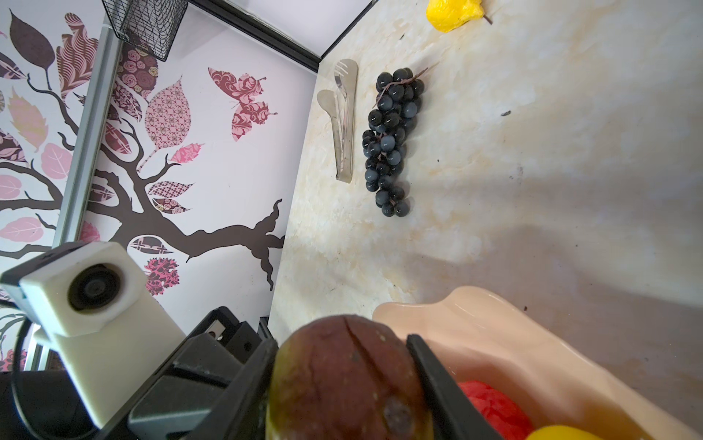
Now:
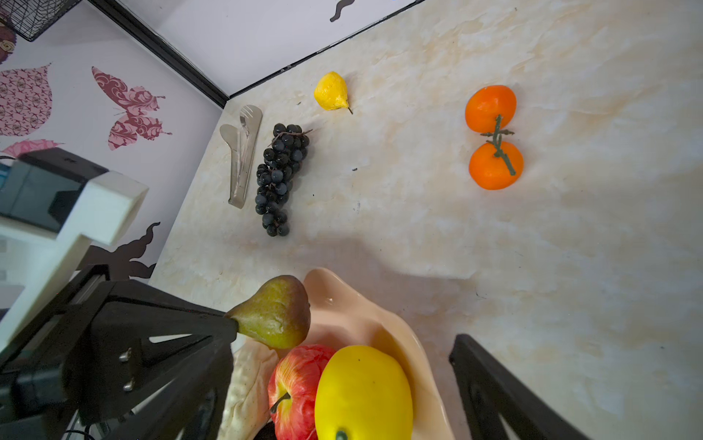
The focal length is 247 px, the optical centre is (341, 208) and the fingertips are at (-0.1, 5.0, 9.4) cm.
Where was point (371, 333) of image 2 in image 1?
[586, 404]
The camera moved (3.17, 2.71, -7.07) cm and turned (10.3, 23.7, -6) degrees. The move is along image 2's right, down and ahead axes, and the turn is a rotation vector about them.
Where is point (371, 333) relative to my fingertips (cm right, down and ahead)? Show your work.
Same point in image 1: (586, 404)
Lens distortion: small
With the camera's turn undone = (586, 404) rotated by (-10.3, -23.7, 6) degrees = (438, 440)
Shift in y = 440 - 333 = 107 px
Pixels from centre = 440 - 208 = 232 px
Depth = (focal length * move down - pixels from centre * move ahead) / shift = (247 * 2.71 - 232 * (-7.07)) / 107 = (669.37 - (-1640.24)) / 107 = 2309.61 / 107 = 21.6 cm
Right of the camera ~ 2.7 cm
Down from the camera ~ 10.3 cm
Offset = (right, down, depth) - fingertips = (2.7, 10.3, 21.6) - (-0.1, 5.0, 9.4) = (2.8, 5.3, 12.2) cm
Between the fingers? no
